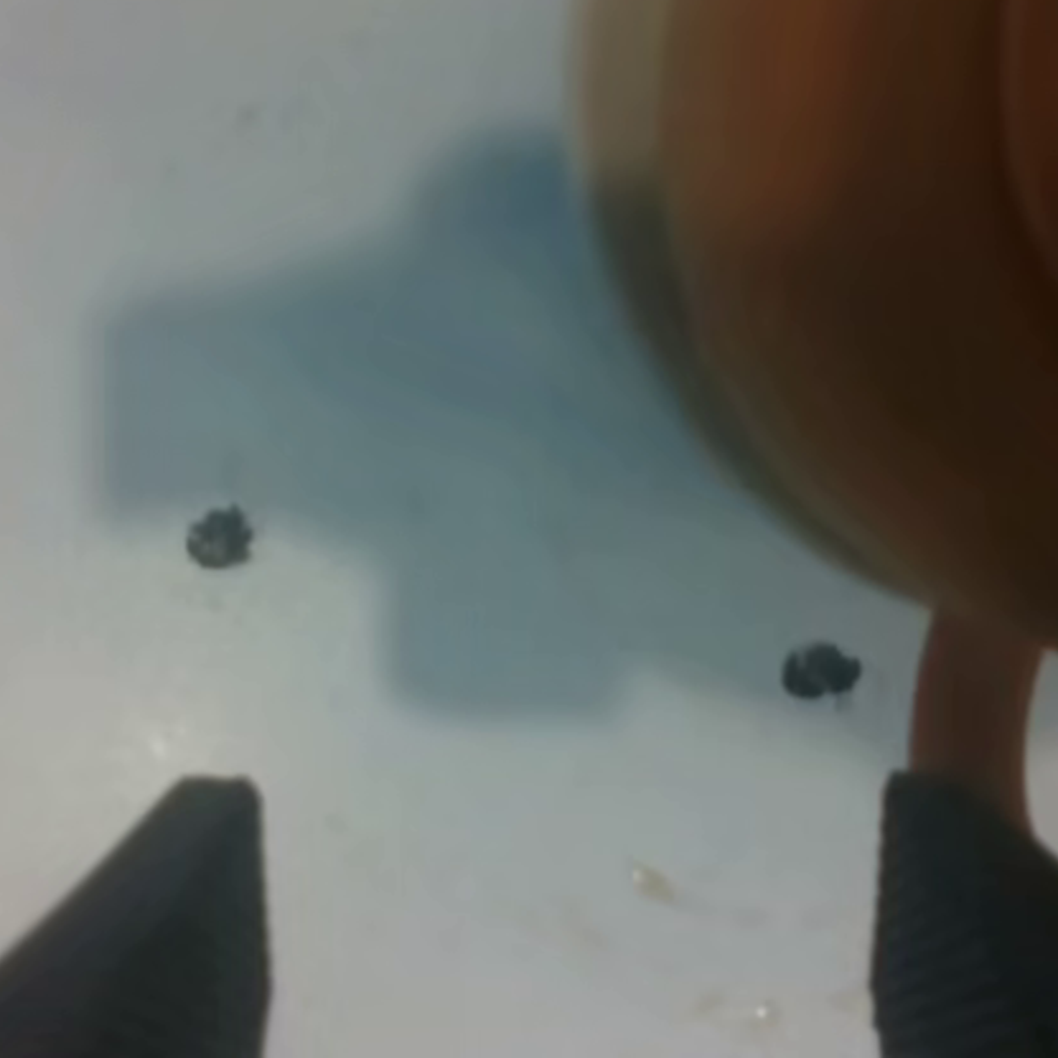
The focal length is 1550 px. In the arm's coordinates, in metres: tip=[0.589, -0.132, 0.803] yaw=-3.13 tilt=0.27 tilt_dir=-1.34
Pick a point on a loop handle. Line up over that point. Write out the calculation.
Loop handle: pixel (970, 728)
Where the gripper would land: (551, 677)
Gap right in the image: about 0.042 m
Gap up in the image: about -0.003 m
Image right, in the arm's axes = (cos(yaw), sin(yaw)) = (cos(-3.13), sin(-3.13)) = (-1.000, -0.012)
Image up, in the arm's axes = (-sin(yaw), cos(yaw)) = (0.012, -1.000)
Move = gap right * image right + gap up * image up = 0.042 * (-1.000, -0.012) + (-0.003) * (0.012, -1.000) = (-0.042, 0.002) m
Goal = tip + move = (0.589, -0.132) + (-0.042, 0.002) = (0.547, -0.130) m
Distance to move = sqrt((-0.042)^2 + 0.002^2) = 0.042 m
Lined up before the move (within 0.02 m)? 0.042 >= 0.02, so no
